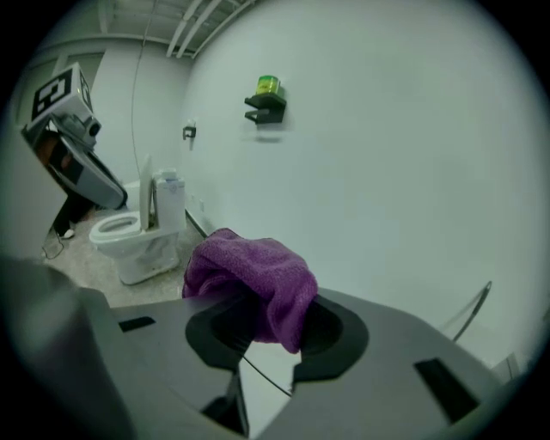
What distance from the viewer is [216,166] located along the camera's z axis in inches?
32.69

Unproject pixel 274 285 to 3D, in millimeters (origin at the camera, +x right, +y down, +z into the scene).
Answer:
(-2, 42, 77)

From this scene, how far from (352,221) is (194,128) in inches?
61.19

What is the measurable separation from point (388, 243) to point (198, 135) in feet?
4.93

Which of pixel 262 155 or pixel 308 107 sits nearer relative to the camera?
pixel 308 107

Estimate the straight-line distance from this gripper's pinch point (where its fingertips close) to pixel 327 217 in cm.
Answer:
38.8

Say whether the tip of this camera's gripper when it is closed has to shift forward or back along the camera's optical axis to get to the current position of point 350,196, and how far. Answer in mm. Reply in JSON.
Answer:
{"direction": "forward", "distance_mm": 275}

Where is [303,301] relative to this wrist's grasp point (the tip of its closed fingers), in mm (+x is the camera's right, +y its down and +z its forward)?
(24, 1, -30)

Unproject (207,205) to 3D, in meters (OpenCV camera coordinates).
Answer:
(-0.610, -0.115, 1.043)

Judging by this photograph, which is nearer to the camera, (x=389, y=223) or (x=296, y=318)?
(x=296, y=318)

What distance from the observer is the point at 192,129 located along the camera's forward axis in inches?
40.11

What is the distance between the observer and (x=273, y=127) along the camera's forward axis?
19.67 inches

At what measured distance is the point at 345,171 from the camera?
37.5 cm

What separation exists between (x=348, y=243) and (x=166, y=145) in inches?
105.79

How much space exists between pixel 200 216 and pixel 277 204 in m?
1.00

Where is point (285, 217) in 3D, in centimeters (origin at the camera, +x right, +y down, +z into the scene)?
(3.3, -0.6, 56.1)

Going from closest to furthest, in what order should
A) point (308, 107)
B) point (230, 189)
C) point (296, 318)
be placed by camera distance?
point (296, 318) < point (308, 107) < point (230, 189)

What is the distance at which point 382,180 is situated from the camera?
0.31 m

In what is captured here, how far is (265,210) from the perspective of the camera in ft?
2.07

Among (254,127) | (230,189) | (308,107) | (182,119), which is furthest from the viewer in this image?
(182,119)

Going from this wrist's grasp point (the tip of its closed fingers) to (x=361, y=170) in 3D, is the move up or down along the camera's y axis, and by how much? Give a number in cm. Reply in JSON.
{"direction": "up", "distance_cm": 20.1}

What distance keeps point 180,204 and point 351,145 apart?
0.89 meters

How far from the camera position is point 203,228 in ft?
4.03

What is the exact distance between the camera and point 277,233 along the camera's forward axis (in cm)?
61.0

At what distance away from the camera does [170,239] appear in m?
0.82

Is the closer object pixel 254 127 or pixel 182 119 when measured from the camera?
pixel 254 127

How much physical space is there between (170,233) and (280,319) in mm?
907
